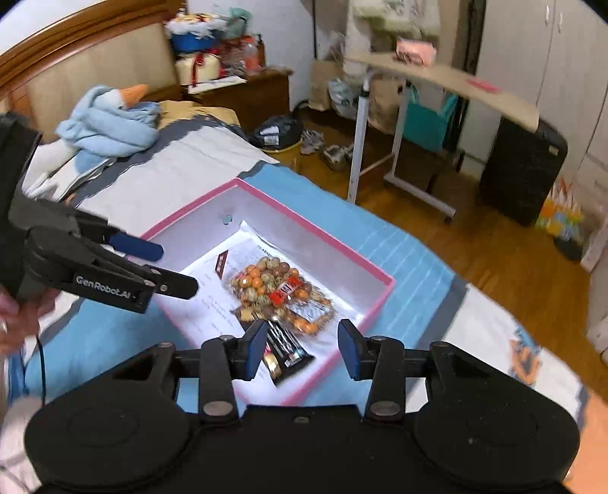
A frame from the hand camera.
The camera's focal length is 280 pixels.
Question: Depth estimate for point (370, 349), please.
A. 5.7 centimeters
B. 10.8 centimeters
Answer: B. 10.8 centimeters

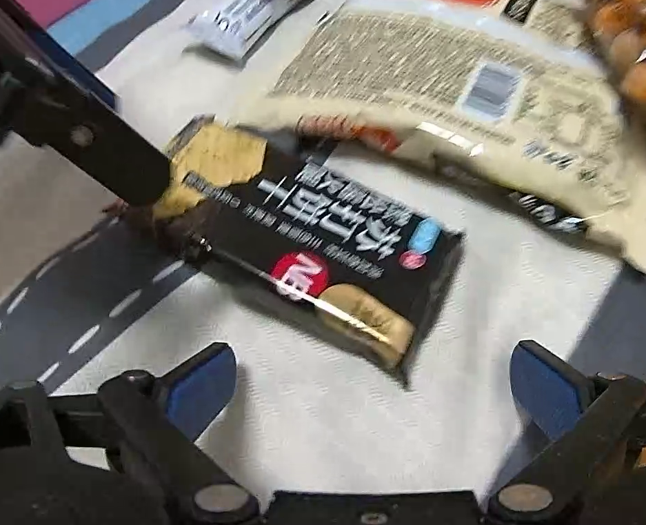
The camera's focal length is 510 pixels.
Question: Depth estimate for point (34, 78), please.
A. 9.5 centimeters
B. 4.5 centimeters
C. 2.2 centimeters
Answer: A. 9.5 centimeters

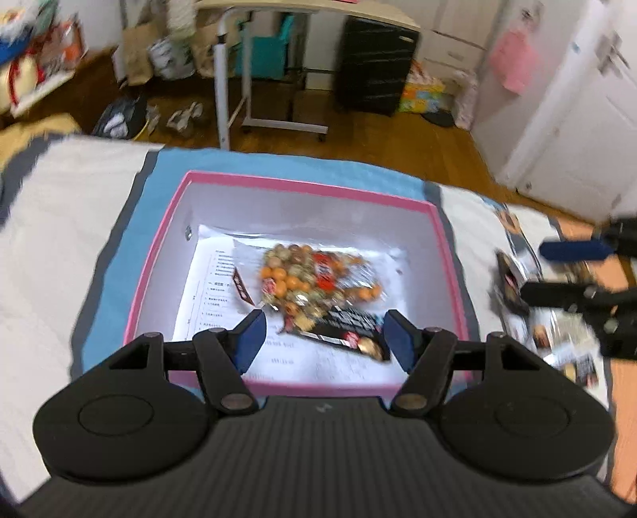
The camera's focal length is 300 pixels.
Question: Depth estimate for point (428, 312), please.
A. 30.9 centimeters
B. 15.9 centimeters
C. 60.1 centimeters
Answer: A. 30.9 centimeters

